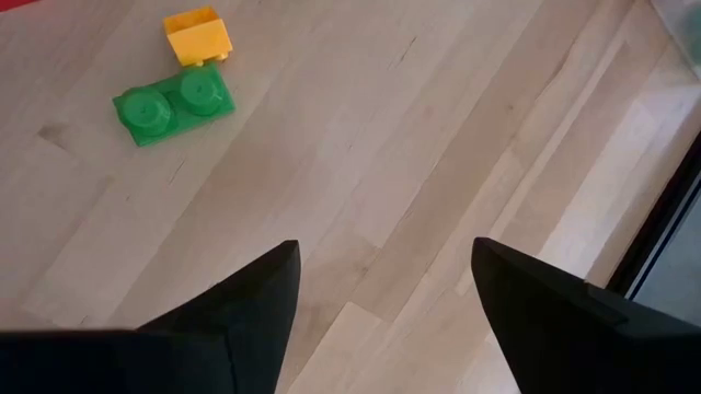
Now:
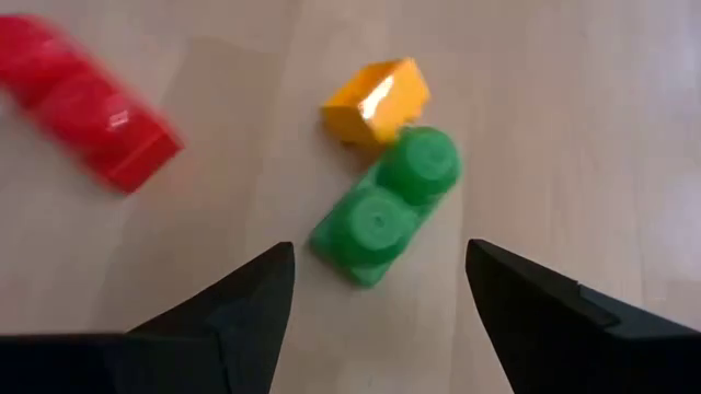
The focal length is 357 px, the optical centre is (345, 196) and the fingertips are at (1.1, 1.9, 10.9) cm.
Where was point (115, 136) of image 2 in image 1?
out of view
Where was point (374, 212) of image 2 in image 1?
[143, 104]
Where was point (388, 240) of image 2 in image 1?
[145, 122]
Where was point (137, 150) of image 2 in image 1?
out of view
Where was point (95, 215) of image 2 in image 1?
out of view
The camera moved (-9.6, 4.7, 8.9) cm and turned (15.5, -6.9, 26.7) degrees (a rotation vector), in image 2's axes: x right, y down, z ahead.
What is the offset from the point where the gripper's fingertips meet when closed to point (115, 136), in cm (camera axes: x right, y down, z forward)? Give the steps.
In image 1: out of view, so can't triangulate
Depth ~ 12.3 cm
Right of the camera = (x - centre x) * depth / focal length = (115 - 345) * 12.3 / 357 = -7.9 cm
Down from the camera = (y - centre y) * depth / focal length = (136 - 196) * 12.3 / 357 = -2.1 cm
From the fingertips = (right, down, depth) - fingertips = (-7.9, -2.1, 12.3) - (1.1, 1.9, 10.9) = (-9.0, -4.0, 1.4) cm
Would closing now pinch that exact spot? no
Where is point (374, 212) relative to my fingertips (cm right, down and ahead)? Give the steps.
In image 1: (143, 104)
Lens distortion: small
Without the rotation = (143, 104) rotated by (-15.5, 6.9, -26.7) degrees = (198, 286)
Disparity in x = 198 - 374 = -176 px
Pixels from centre = 198 - 345 = -147 px
Depth = (focal length * move right - pixels from centre * move ahead) / disparity = (357 * (-9.6) - (-147) * 8.9) / (-176) = (-3427.2 - (-1308.3)) / (-176) = -2118.9 / (-176) = 12.0 cm
Right of the camera = (x - centre x) * depth / focal length = (374 - 345) * 12.0 / 357 = 1.0 cm
Down from the camera = (y - centre y) * depth / focal length = (212 - 196) * 12.0 / 357 = 0.5 cm
From the fingertips = (right, down, depth) - fingertips = (1.0, 0.5, 12.0) - (1.1, 1.9, 10.9) = (-0.1, -1.4, 1.1) cm
Would closing now pinch that exact spot? maybe
